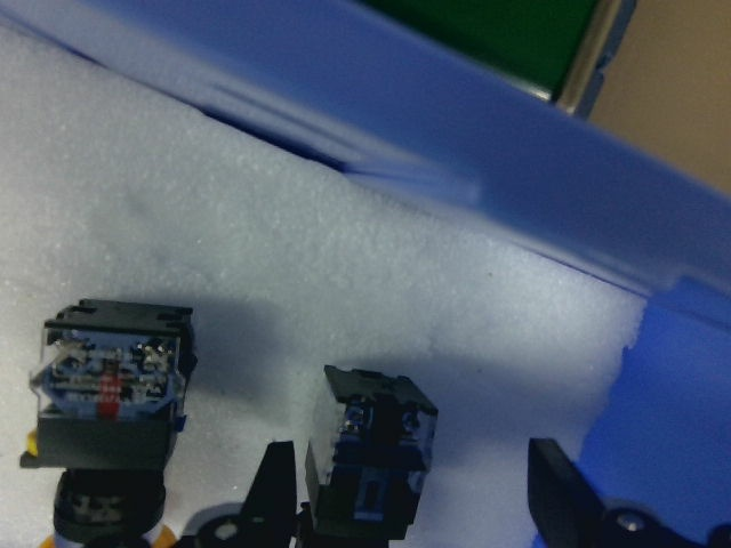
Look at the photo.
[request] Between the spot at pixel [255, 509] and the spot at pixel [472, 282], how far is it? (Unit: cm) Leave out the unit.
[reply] 9.9
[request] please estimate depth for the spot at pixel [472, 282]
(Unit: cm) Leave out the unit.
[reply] 17.8
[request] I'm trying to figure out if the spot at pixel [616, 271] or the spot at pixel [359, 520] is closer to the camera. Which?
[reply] spot at pixel [616, 271]
